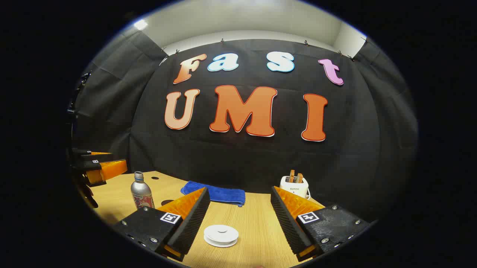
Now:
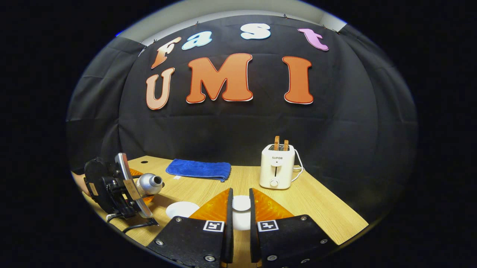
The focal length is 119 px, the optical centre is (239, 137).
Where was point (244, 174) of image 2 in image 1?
[258, 200]
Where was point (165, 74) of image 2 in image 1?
[189, 94]
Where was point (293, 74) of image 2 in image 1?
[311, 113]
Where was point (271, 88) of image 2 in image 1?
[291, 125]
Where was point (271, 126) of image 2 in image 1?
[286, 159]
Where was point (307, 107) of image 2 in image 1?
[319, 144]
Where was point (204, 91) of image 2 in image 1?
[228, 122]
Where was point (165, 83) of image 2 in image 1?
[188, 105]
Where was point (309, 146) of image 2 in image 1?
[316, 177]
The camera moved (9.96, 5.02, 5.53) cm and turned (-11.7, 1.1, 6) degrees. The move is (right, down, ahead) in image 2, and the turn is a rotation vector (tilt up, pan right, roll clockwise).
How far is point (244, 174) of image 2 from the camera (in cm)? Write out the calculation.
Same point in image 1: (258, 200)
Lens distortion: too large to triangulate
Depth ≈ 57.2 cm
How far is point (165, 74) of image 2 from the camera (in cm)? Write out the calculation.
Same point in image 1: (189, 94)
Lens distortion: too large to triangulate
Depth ≈ 60.4 cm
